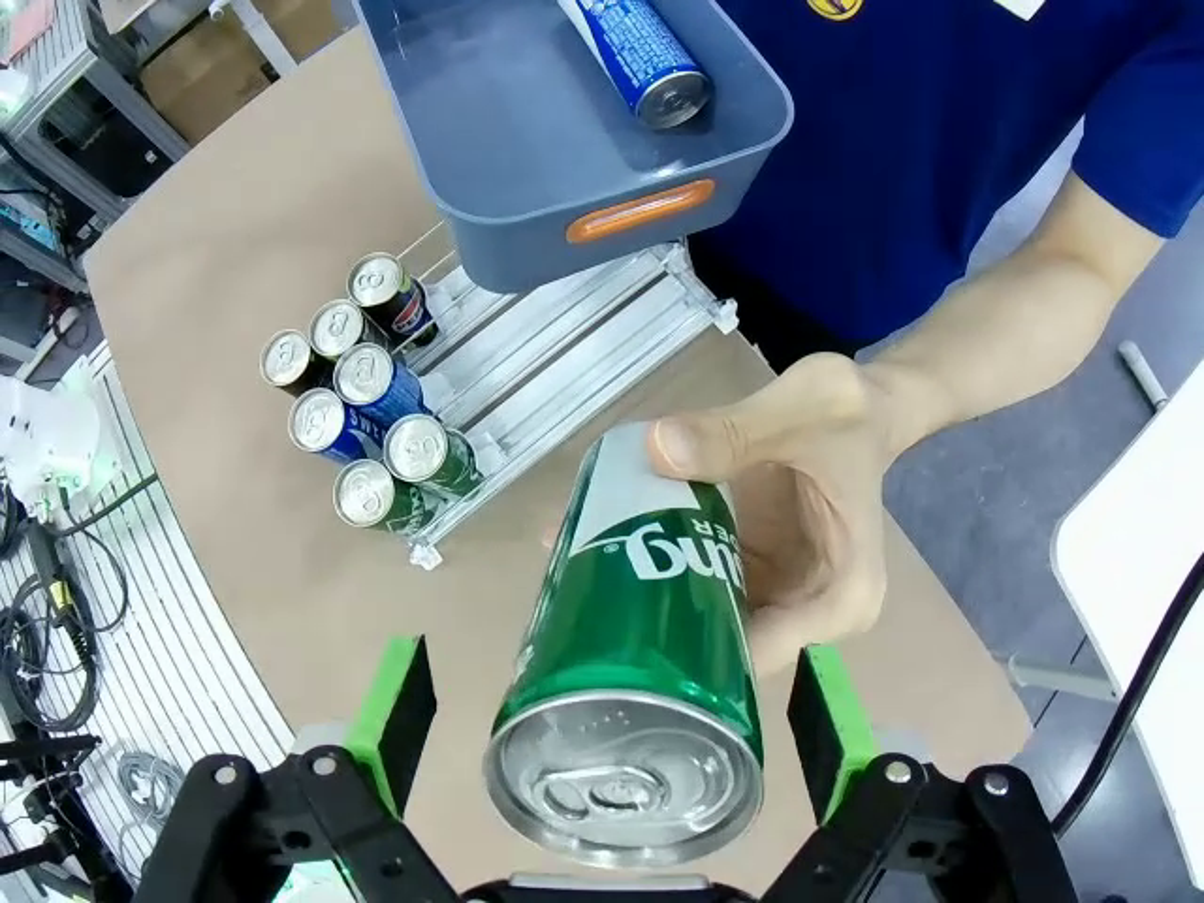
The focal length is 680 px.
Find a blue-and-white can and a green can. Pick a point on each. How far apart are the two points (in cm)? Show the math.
Blue-and-white can: at (373, 384), depth ≈ 51.1 cm
Green can: at (433, 456), depth ≈ 49.9 cm
Gap across the image ≈ 7.8 cm
Depth gap = 51.1 - 49.9 = 1.2 cm
Total distance = √(gap across the image² + depth gap²) = √(7.8² + 1.2²) = 7.9 cm
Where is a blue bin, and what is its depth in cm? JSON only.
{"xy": [550, 183], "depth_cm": 39.4}
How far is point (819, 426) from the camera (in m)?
0.226
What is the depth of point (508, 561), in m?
0.620
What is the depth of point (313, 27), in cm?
156.3
